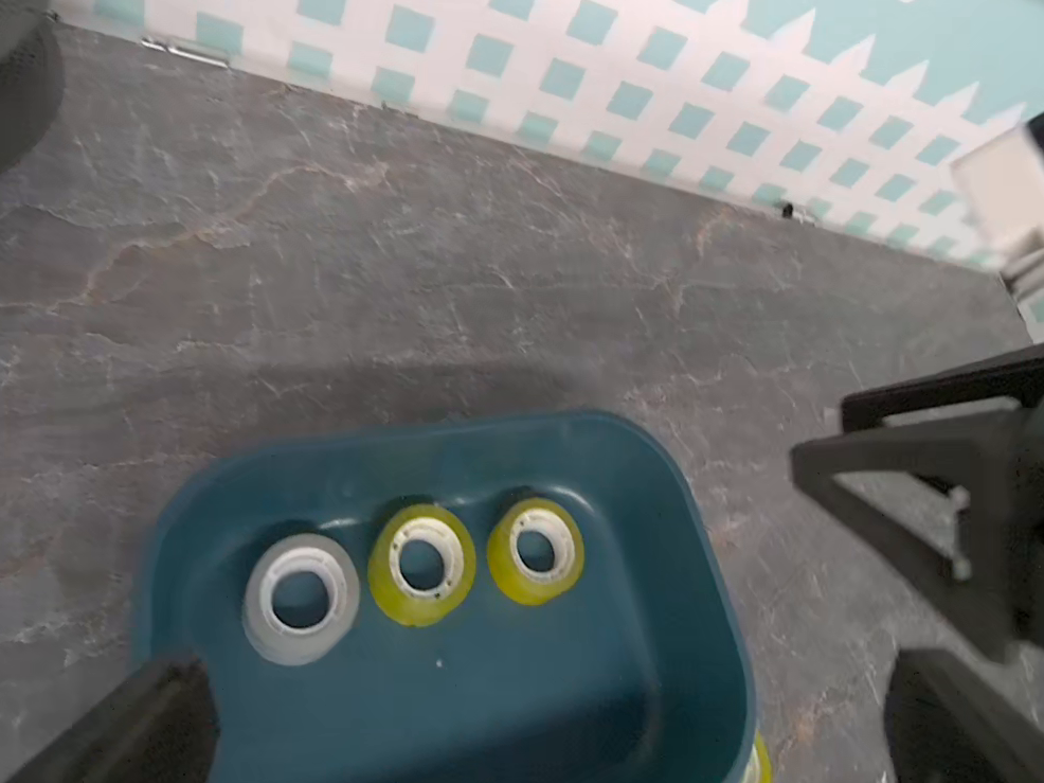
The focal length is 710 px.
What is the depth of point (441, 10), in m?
0.489
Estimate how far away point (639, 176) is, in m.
0.636
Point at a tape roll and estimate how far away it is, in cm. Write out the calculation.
Location: (540, 518)
Edges: (491, 572), (579, 529)
Size in the image = sqrt((579 - 491)^2 + (572 - 529)^2) = 98 px
True size: about 5.1 cm
Depth = focal length * true size / size in the image = 710 * 5.1 / 98 = 36.9 cm
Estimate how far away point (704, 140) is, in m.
0.611
